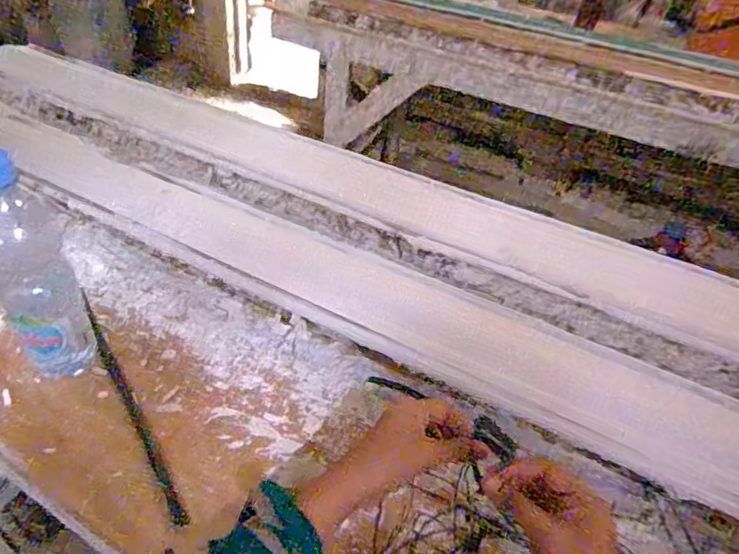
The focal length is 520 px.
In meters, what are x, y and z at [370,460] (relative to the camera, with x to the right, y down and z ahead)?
(-0.001, 0.174, 0.487)

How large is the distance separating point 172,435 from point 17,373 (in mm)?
182

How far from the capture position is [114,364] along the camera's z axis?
0.51 metres

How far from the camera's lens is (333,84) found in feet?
5.45

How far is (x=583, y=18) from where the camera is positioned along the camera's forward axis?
1830 millimetres

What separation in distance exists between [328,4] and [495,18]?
0.48 metres

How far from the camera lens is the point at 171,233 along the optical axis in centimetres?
62.4

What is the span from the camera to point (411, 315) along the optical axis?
61.6 centimetres

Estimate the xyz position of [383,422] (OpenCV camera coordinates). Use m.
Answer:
(0.012, 0.146, 0.518)

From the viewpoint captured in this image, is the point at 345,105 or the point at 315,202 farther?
the point at 345,105

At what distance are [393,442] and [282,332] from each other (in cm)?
17.5

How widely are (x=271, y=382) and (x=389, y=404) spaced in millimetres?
125

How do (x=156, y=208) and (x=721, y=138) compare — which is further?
(x=721, y=138)

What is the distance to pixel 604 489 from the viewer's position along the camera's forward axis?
505 millimetres

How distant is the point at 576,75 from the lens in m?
1.41

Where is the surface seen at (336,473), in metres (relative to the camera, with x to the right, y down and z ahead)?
(-0.032, 0.182, 0.471)

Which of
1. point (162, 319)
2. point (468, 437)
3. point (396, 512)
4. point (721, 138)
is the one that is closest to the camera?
point (396, 512)

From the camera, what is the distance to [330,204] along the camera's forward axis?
737 millimetres

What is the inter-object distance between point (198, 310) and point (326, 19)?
50.36 inches

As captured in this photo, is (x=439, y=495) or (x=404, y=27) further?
(x=404, y=27)

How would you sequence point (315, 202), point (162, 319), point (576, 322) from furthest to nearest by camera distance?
point (315, 202)
point (576, 322)
point (162, 319)

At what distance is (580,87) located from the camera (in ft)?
4.68

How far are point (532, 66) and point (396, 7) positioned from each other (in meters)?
0.40
